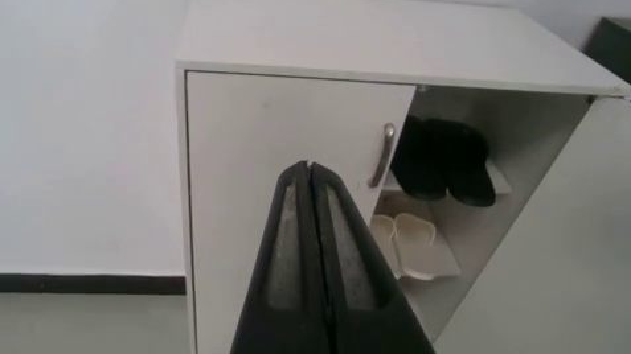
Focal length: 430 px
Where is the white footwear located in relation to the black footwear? The white footwear is below the black footwear.
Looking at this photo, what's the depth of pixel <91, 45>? 67.7 centimetres
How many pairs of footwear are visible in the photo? Two pairs
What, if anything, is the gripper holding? Nothing
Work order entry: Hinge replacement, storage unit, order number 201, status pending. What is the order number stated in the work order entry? The order number is 201.
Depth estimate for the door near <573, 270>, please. 64.3 centimetres
